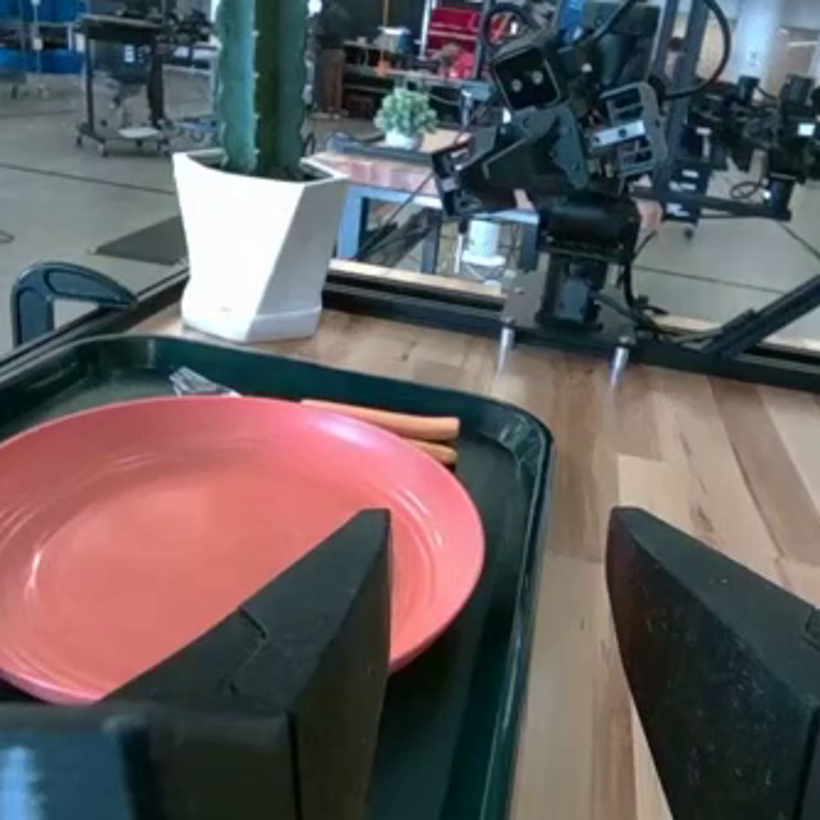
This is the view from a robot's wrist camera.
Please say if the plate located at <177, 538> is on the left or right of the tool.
left
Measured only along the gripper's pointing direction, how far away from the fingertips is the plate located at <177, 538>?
Around 25.9cm to go.
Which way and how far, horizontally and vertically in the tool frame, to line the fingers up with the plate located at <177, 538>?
The gripper should go 14.3cm left and 14.4cm down.
